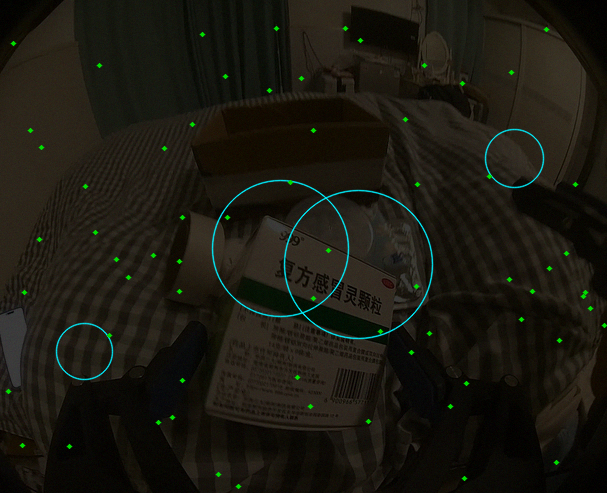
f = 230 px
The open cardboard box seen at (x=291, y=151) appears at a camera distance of twenty-two centimetres.
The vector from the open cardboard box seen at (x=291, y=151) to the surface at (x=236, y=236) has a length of twelve centimetres.
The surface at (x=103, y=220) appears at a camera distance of twenty-nine centimetres.
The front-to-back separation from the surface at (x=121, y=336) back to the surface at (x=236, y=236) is fourteen centimetres.
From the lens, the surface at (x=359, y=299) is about ten centimetres away.
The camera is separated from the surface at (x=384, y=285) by eleven centimetres.
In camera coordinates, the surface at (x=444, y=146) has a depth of twenty-nine centimetres.
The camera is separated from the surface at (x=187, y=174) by thirty-eight centimetres.
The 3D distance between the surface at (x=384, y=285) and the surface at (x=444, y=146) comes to thirty-four centimetres.
